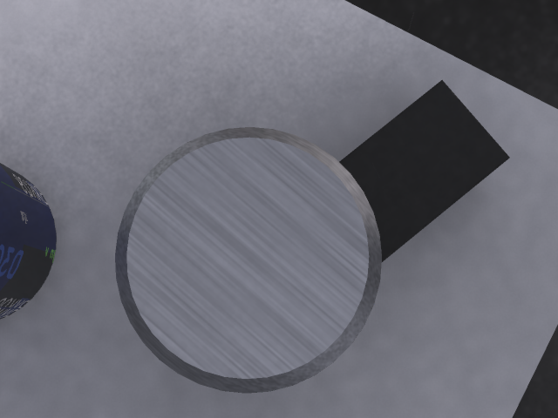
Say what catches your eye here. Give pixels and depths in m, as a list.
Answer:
- can [248,259]: 0.215 m

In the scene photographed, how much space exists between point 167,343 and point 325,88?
160 millimetres

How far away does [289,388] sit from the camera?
31.7cm

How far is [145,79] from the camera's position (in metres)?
0.337

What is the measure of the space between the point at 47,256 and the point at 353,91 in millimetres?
143

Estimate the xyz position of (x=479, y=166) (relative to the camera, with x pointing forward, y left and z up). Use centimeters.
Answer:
(29.0, -7.4, 1.6)

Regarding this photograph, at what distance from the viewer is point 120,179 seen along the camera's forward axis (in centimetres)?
33.0

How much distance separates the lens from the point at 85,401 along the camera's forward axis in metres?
0.316

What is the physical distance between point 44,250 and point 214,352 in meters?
0.123

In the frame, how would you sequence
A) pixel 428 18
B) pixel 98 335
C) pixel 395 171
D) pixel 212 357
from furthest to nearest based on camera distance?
pixel 428 18 → pixel 98 335 → pixel 395 171 → pixel 212 357

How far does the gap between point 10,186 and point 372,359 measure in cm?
15.5

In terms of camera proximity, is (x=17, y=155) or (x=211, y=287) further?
(x=17, y=155)

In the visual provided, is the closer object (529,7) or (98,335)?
(98,335)

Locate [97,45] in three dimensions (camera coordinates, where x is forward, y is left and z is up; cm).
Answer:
(33.9, 7.8, 7.0)

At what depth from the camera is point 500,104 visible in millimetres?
334

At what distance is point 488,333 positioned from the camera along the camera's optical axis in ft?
1.049

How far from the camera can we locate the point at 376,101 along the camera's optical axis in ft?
1.098

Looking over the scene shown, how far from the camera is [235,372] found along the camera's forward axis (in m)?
0.210
